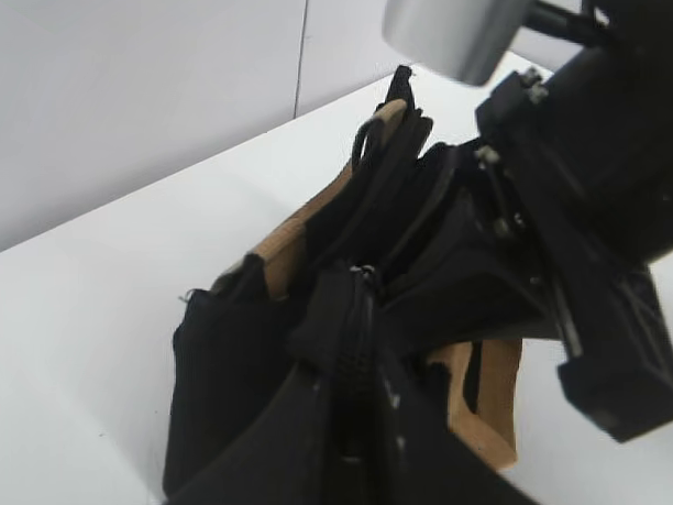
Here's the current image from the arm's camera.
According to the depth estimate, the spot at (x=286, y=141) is 20in from the camera.
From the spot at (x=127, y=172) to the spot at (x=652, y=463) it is 18in.
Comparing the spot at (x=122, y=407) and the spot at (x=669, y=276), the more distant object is the spot at (x=669, y=276).
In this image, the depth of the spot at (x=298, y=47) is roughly 20in.
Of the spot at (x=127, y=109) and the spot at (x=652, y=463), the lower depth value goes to the spot at (x=652, y=463).
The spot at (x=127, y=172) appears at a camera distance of 18in.
